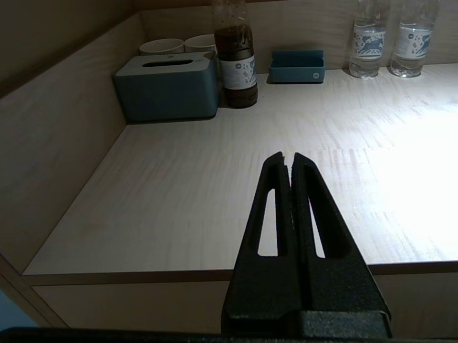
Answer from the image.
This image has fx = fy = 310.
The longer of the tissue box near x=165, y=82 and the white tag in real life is the tissue box.
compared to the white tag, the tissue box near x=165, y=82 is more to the left in this shot.
